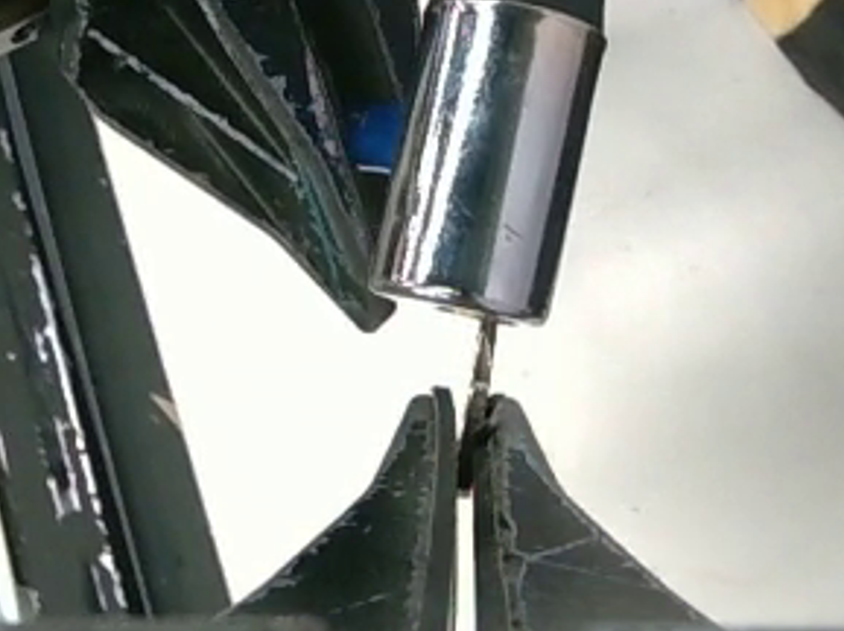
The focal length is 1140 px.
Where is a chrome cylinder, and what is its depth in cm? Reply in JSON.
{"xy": [480, 191], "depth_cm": 14.3}
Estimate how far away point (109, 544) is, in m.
0.493
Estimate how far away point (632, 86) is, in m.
0.494
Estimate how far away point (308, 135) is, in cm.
20.1
